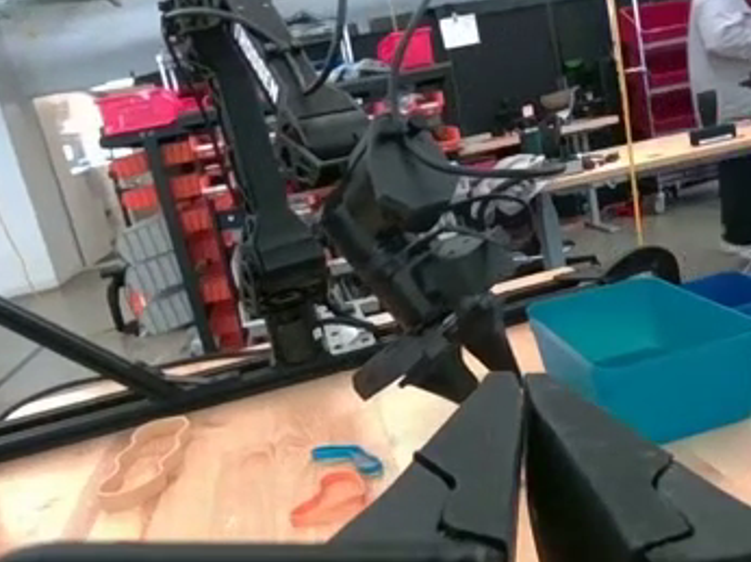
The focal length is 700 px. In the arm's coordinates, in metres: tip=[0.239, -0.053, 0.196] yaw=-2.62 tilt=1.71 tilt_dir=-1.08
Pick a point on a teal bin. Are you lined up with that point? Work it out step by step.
Teal bin: pixel (691, 361)
Spot straight below the gripper: below the picture
Offset right in the picture ≈ 0.130 m
Offset up in the picture ≈ 0.354 m
Picture right, in the arm's axes = (cos(yaw), sin(yaw)) = (cos(-2.62), sin(-2.62)) = (-0.867, -0.498)
Picture up, in the arm's axes = (-sin(yaw), cos(yaw)) = (0.498, -0.867)
Move = offset right × picture right + offset up × picture up = 0.130 × (-0.867, -0.498) + 0.354 × (0.498, -0.867) = (0.064, -0.372) m
New position = tip + move = (0.239, -0.053) + (0.064, -0.372) = (0.303, -0.425) m
Distance to move = √(0.064² + (-0.372)²) = 0.377 m
Lined up (within 0.02 m)? 0.377 ≥ 0.02, so no
